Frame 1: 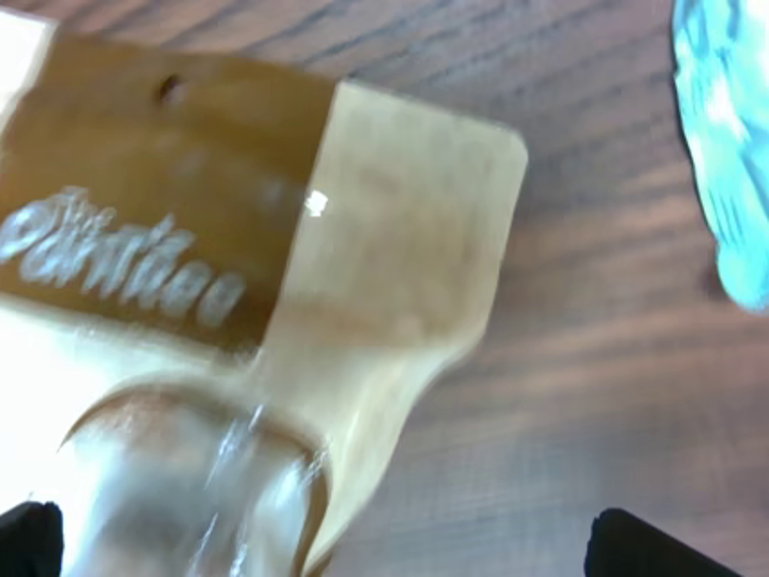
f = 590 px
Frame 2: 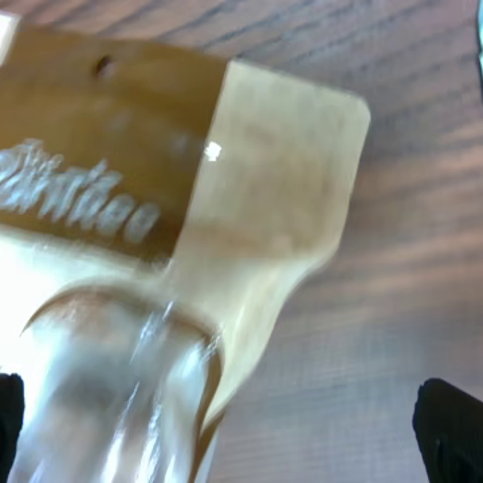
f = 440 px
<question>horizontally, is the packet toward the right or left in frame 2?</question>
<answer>left</answer>
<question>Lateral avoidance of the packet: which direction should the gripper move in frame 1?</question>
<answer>right</answer>
